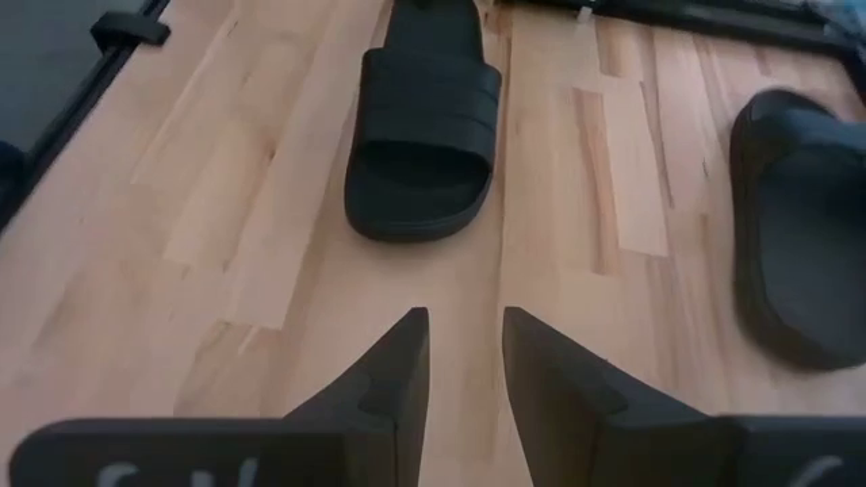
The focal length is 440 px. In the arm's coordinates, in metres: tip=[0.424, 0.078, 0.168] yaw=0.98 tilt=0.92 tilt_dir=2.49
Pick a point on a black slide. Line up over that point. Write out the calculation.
Black slide: at (420, 175)
Spot straight below the gripper: (421, 435)
Error right in the image ~ -0.006 m
Error up in the image ~ 0.172 m
Image right, in the arm's axes = (cos(yaw), sin(yaw)) = (cos(0.98), sin(0.98)) = (0.557, 0.830)
Image up, in the arm's axes = (-sin(yaw), cos(yaw)) = (-0.830, 0.557)
Move = error right * image right + error up * image up = -0.006 * (0.557, 0.830) + 0.172 * (-0.830, 0.557) = (-0.146, 0.091) m
Goal = tip + move = (0.424, 0.078) + (-0.146, 0.091) = (0.278, 0.169) m
Length of the move = sqrt((-0.146)**2 + 0.091**2) = 0.172 m
Lined up before the move (within 0.02 m)? 0.172 >= 0.02, so no
